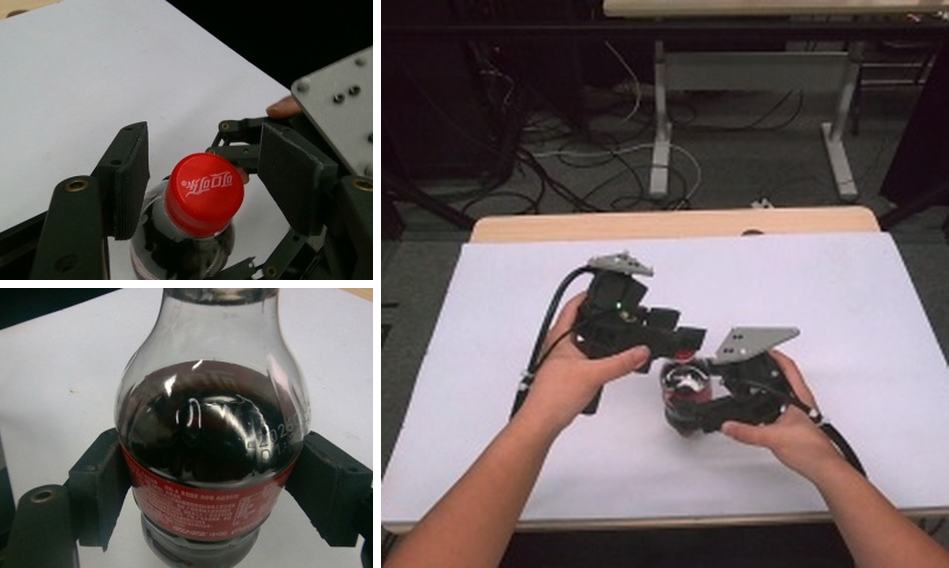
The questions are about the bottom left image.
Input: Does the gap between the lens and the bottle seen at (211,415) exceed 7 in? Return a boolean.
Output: false
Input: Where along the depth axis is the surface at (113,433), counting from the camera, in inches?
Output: The surface at (113,433) is at a depth of 4.1 in.
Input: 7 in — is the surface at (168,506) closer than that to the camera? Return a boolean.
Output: true
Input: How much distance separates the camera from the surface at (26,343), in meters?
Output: Seen from the camera, the surface at (26,343) lies at a depth of 0.356 m.
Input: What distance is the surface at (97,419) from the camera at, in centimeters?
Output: The camera is separated from the surface at (97,419) by 26.2 cm.
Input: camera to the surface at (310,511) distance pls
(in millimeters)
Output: Measured from the camera, the surface at (310,511) is 91 mm away.
